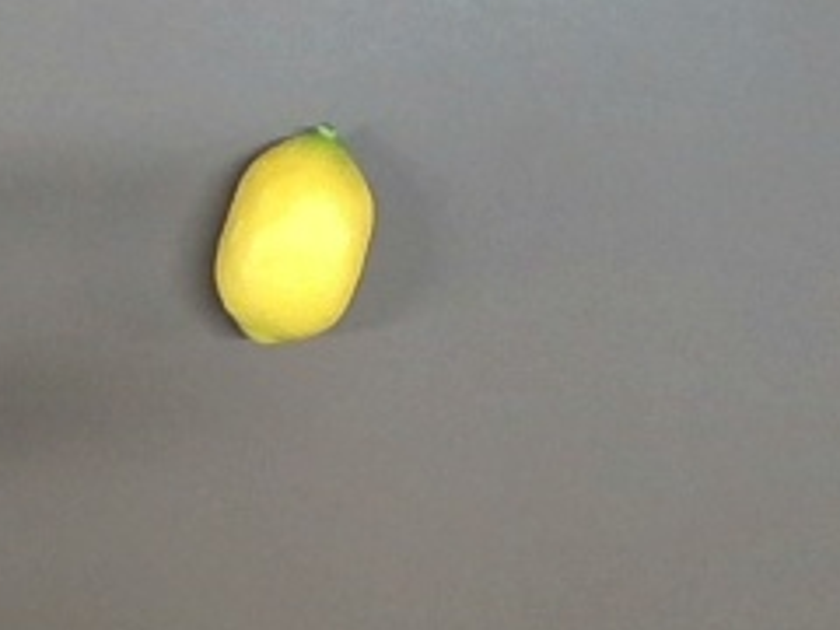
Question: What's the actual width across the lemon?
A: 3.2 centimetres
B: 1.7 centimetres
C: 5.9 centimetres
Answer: C

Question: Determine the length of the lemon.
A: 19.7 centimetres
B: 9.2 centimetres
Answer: B

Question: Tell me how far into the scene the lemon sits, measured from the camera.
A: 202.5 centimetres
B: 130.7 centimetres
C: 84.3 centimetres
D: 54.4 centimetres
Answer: D

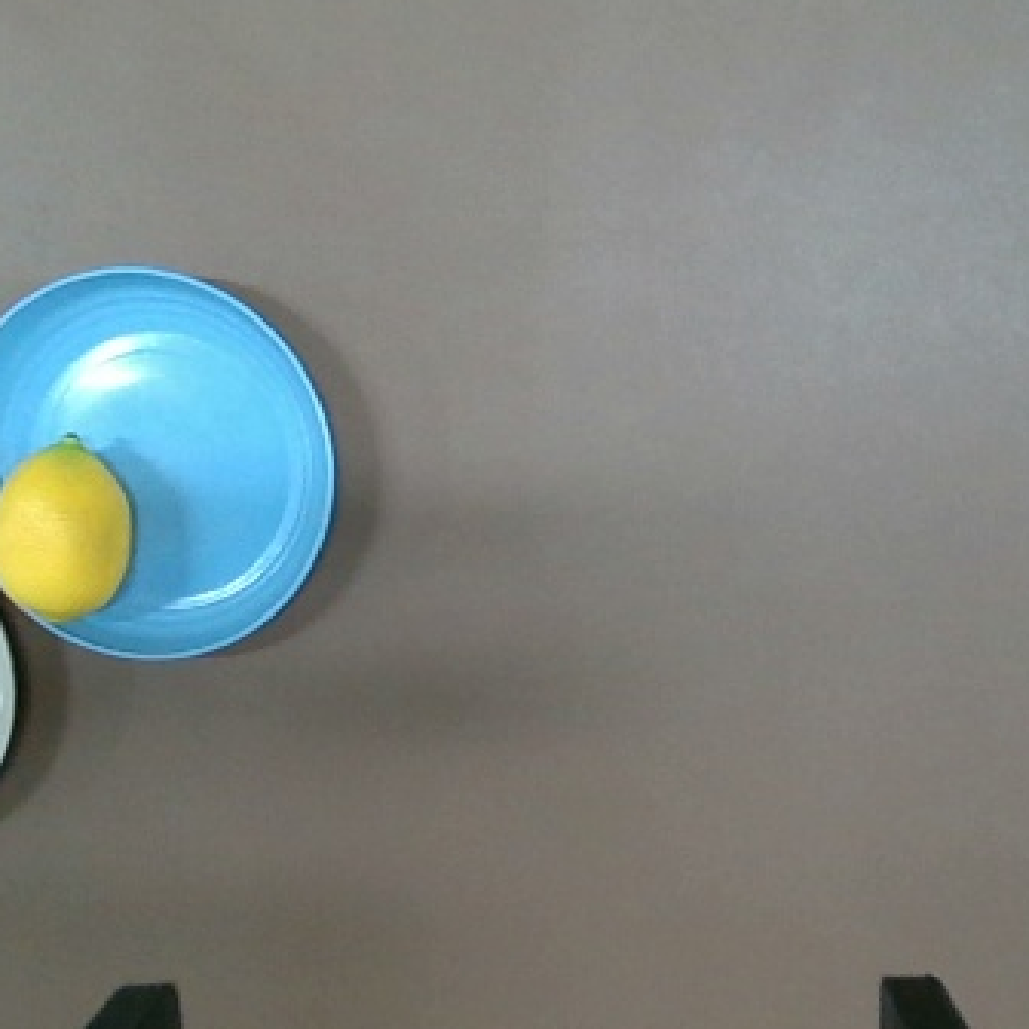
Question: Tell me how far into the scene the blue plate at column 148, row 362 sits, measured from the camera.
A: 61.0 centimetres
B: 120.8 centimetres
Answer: A

